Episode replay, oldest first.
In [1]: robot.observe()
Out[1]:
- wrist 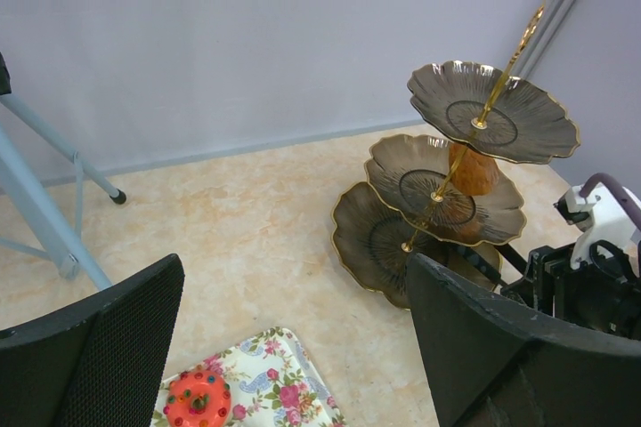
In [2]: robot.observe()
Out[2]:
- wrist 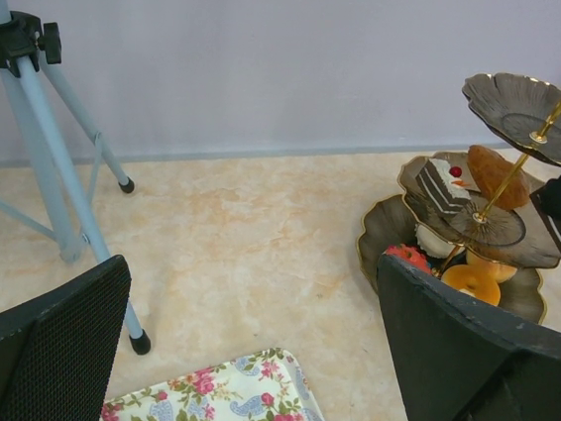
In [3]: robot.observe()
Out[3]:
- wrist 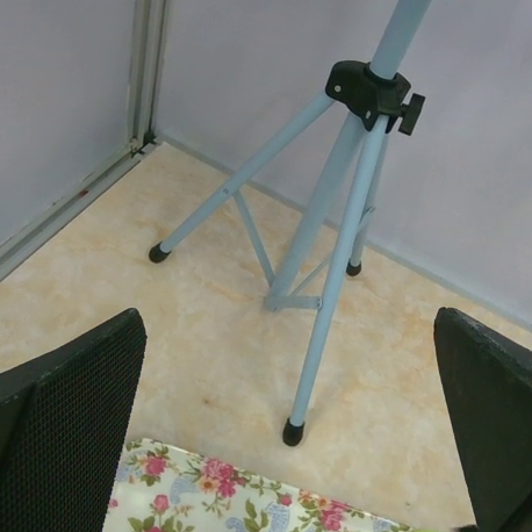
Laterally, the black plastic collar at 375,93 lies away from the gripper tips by 58 mm right.
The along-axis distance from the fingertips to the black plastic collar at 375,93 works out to 223 mm.
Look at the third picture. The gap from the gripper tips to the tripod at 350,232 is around 239 mm.
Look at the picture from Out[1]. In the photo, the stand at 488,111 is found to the right of the gripper.
